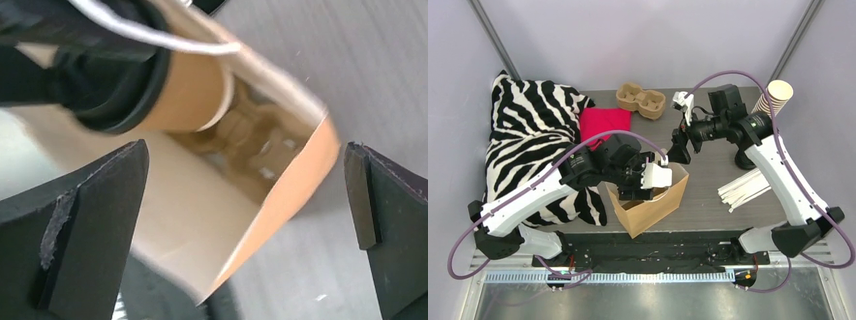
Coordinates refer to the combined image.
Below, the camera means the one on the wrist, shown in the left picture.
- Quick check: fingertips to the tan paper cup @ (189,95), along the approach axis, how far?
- 0.080 m
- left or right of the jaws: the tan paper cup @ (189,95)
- left
